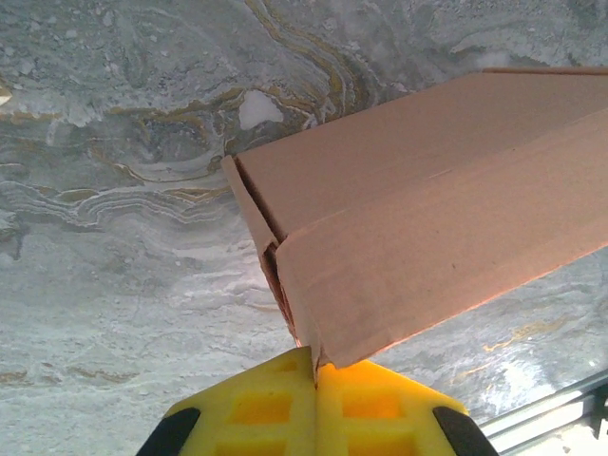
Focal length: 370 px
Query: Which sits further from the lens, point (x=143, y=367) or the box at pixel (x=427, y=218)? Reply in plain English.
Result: Point (x=143, y=367) is further.
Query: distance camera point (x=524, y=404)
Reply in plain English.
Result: Roughly 32.8 centimeters from the viewpoint.
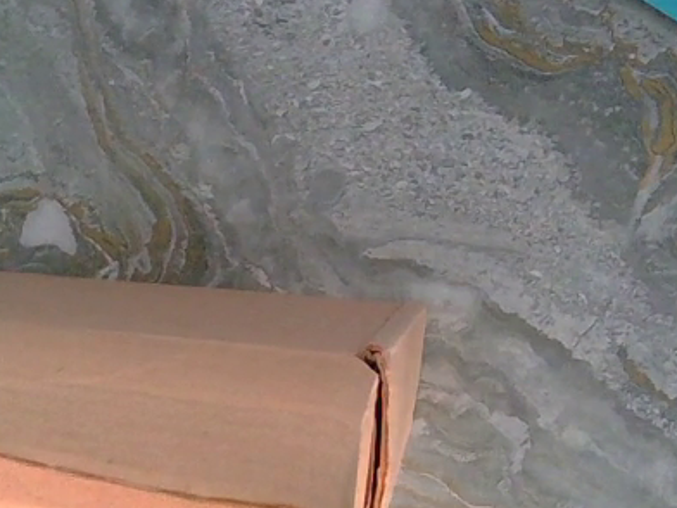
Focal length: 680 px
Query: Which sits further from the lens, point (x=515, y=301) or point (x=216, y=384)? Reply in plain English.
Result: Point (x=515, y=301) is further.
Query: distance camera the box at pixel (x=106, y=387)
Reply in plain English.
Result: Roughly 10.9 centimeters from the viewpoint.
